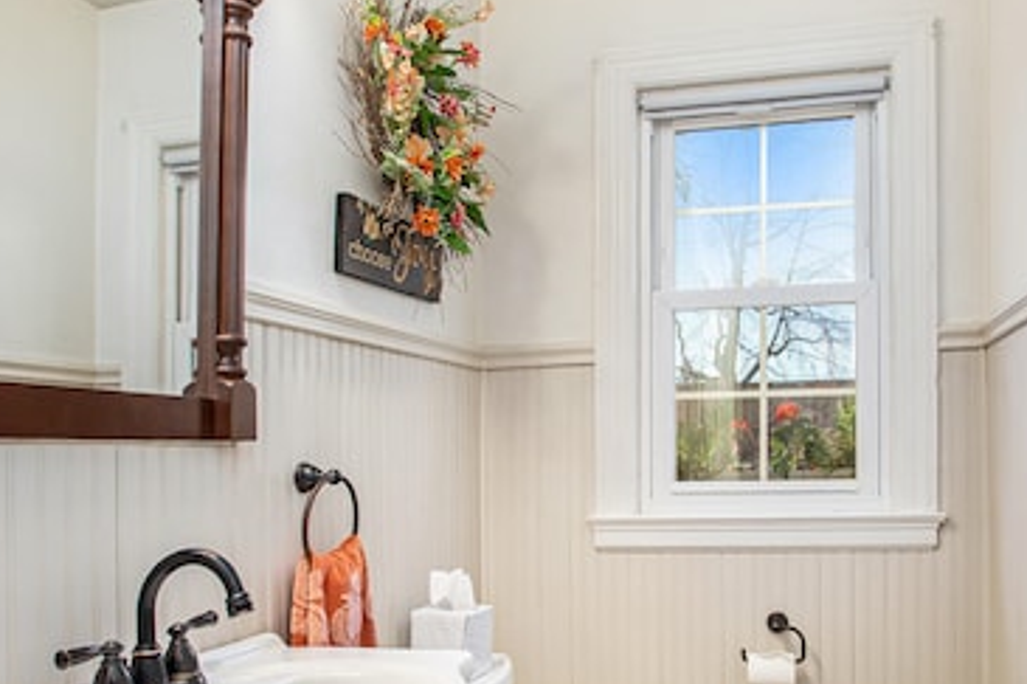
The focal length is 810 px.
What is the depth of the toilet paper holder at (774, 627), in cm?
199.7
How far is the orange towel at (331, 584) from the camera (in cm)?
140.4
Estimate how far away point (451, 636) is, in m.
1.65
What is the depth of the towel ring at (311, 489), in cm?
144.5
